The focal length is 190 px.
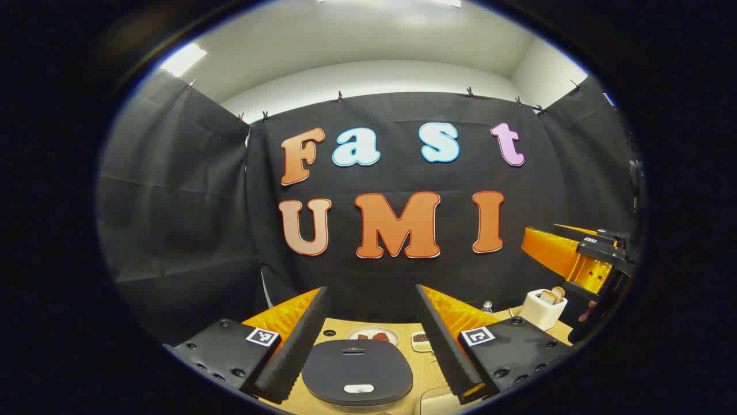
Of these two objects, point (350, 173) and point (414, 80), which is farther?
point (414, 80)

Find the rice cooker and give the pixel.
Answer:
(356, 372)

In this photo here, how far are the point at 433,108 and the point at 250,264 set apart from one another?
1.430 metres

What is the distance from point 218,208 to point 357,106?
0.993 meters

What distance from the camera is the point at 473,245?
0.686 metres

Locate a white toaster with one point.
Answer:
[543,309]

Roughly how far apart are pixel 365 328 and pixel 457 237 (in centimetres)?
60.6

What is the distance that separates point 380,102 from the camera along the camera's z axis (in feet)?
2.806

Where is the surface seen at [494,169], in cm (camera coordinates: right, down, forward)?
(57.2, -21.2, 68.7)

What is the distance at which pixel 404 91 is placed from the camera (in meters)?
0.920

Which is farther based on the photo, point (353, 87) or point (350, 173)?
point (353, 87)

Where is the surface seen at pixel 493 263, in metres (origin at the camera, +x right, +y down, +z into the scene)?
(0.548, 0.269, 0.652)

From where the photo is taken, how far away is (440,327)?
0.230ft

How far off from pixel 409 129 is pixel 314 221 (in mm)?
687

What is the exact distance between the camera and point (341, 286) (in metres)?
0.824

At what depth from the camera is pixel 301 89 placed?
3.382ft

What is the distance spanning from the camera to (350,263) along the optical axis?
0.819 meters

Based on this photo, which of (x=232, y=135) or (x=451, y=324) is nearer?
(x=451, y=324)

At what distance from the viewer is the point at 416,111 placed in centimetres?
80.2
